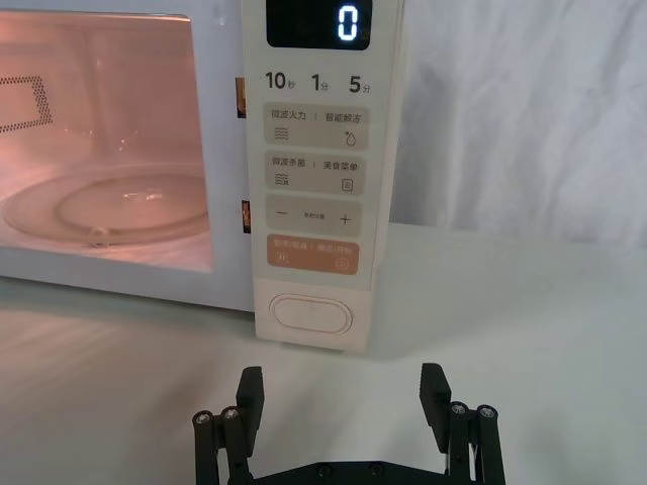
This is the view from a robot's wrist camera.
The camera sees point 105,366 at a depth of 279 millimetres.
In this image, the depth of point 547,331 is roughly 335 millimetres.
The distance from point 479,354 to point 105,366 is 277 millimetres.
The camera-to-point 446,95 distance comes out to 530 millimetres.
